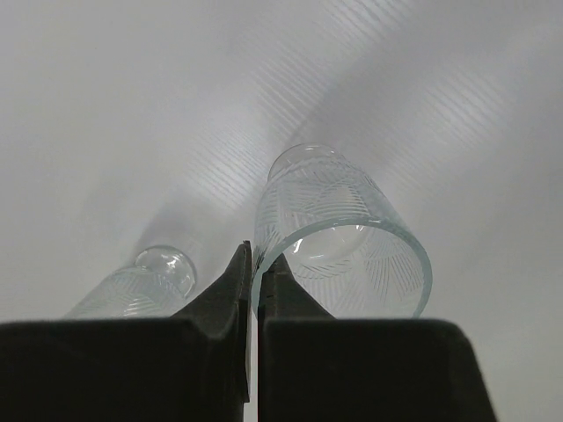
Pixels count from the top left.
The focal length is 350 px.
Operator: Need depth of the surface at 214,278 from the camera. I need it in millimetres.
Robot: about 301 millimetres
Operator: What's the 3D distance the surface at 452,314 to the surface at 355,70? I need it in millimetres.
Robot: about 224 millimetres
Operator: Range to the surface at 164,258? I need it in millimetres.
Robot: about 292 millimetres
